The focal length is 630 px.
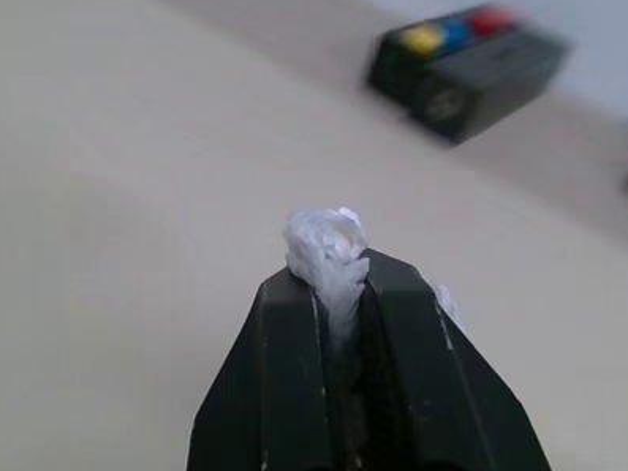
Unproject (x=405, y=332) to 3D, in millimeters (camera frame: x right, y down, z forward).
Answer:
(10, 11, 71)

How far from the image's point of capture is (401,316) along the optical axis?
0.073 metres

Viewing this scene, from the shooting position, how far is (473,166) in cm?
37.4

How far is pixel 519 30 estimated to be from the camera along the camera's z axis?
18.75 inches

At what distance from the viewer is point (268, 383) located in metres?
0.065

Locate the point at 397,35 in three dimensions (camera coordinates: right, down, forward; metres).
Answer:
(0.053, -0.128, 0.405)

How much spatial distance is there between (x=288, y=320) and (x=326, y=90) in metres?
0.346

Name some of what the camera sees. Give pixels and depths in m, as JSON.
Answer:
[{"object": "small white crumpled wad", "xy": [326, 248], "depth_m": 0.085}]

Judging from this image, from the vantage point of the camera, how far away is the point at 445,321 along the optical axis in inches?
2.91

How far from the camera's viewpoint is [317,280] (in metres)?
0.083

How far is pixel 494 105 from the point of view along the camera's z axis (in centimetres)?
40.7

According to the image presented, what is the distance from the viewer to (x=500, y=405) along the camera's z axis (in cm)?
6.6
